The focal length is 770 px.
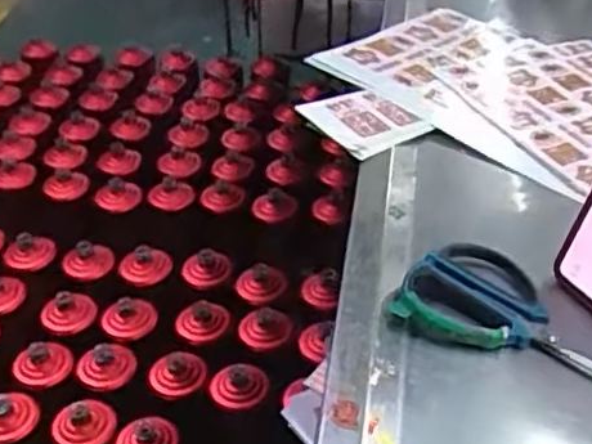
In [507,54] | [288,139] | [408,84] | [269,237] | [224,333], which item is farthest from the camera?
[288,139]

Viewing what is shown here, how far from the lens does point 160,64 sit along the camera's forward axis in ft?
5.450

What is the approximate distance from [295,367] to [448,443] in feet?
2.025

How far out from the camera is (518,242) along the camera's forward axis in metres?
0.665

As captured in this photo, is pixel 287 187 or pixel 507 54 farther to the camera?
pixel 287 187

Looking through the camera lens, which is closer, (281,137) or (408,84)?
(408,84)

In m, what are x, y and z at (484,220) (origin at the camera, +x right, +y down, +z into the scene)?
(0.164, 0.000, 0.676)

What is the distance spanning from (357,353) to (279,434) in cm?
56.1

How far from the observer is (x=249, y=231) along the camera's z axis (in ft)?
4.235

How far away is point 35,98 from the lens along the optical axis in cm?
158.0

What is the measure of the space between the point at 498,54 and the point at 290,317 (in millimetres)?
473

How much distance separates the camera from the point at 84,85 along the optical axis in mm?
1611

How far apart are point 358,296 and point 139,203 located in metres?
0.885

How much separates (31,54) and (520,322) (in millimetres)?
1539

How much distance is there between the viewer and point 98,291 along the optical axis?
3.838 feet

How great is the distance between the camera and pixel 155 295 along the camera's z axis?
1.155m

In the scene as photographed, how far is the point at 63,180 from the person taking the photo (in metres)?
1.341

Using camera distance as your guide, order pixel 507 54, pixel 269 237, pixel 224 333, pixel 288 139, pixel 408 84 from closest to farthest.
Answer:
pixel 408 84
pixel 507 54
pixel 224 333
pixel 269 237
pixel 288 139

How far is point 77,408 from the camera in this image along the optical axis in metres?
0.938

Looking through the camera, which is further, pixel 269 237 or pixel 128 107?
pixel 128 107

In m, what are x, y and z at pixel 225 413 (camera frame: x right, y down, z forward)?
(-0.092, 0.251, 0.989)

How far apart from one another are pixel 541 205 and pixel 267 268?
595mm

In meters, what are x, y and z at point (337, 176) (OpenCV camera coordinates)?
(0.074, -0.078, 1.382)
